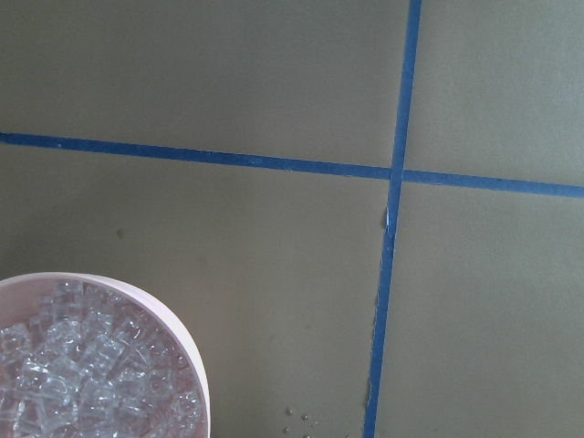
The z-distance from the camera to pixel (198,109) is 14.2 inches.
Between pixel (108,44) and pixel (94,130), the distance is 2.9 inches.
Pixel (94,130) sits 14.2 inches from the camera.
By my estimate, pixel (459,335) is 14.6 inches from the camera.
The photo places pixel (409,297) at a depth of 14.5 inches.
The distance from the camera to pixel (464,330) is 14.6 inches.
